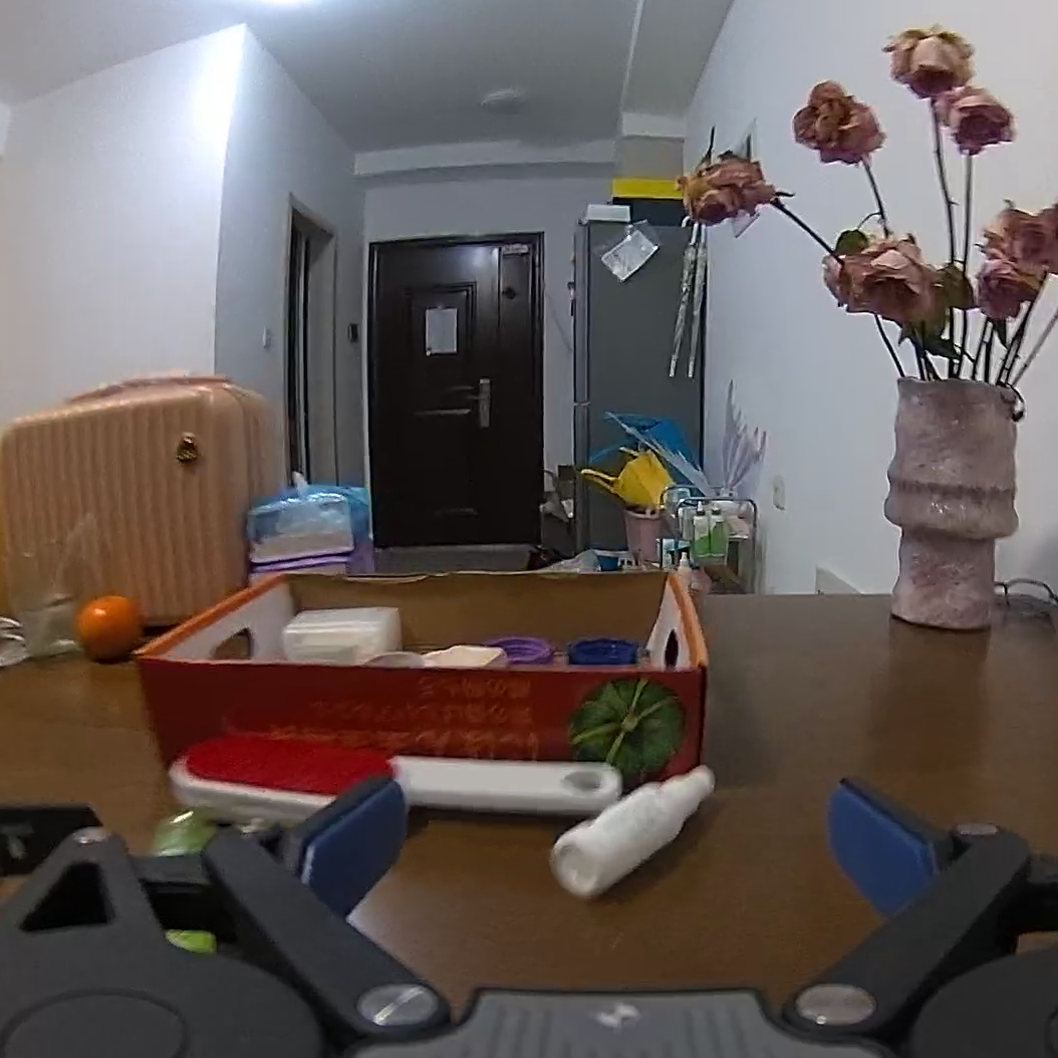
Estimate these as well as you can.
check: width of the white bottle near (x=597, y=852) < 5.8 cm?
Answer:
Yes
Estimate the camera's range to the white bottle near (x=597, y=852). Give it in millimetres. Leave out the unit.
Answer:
290
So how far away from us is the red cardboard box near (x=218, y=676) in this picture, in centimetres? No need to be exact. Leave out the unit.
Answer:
36
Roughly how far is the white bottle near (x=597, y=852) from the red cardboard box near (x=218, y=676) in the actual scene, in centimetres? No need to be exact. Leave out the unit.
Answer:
23
